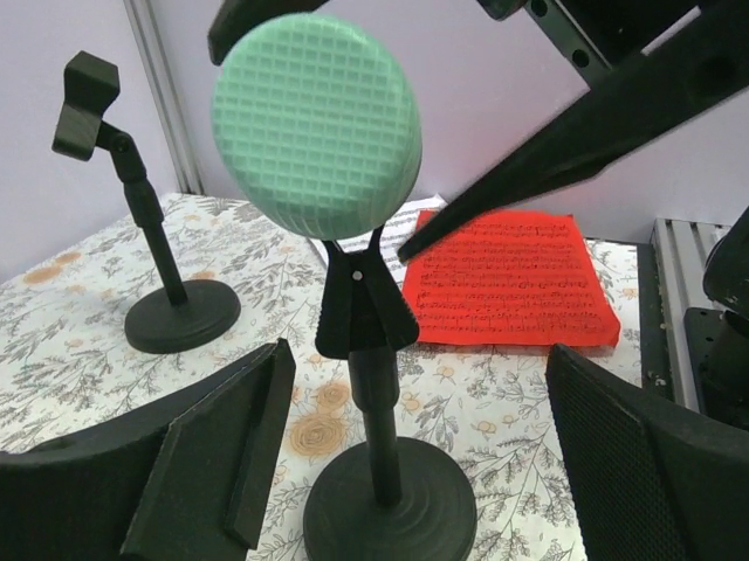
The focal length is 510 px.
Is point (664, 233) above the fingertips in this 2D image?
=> Yes.
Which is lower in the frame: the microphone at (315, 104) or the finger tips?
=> In the frame, the finger tips appear lower than the microphone at (315, 104).
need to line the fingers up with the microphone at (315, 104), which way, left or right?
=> Going by the photo, left.
